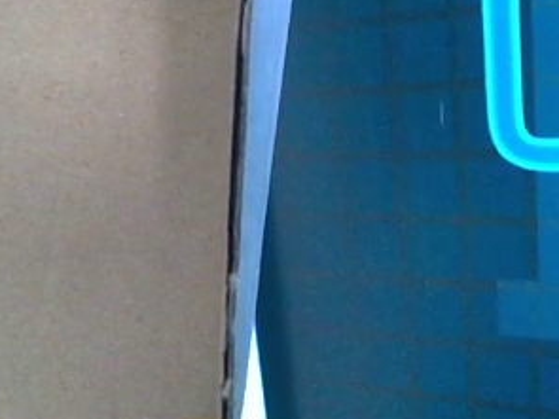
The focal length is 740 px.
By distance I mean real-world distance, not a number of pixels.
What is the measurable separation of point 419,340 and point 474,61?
16.6 cm

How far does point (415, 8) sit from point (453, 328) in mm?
183

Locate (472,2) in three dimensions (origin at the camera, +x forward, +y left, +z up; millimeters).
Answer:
(384, -98, 106)

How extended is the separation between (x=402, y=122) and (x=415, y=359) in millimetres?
144

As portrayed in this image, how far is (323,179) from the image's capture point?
0.447 metres

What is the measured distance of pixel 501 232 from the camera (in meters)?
0.413

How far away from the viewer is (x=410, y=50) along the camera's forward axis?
1.325 feet

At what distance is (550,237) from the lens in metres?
0.404

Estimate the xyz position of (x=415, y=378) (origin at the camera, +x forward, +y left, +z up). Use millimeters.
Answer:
(460, -81, -101)

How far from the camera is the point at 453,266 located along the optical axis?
1.411 ft

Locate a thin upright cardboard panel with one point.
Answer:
(241, 99)

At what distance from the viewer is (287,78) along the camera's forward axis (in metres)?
0.438

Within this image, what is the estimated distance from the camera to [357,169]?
17.18 inches

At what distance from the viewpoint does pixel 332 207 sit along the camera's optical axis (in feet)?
1.475

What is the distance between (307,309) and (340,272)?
3.6cm
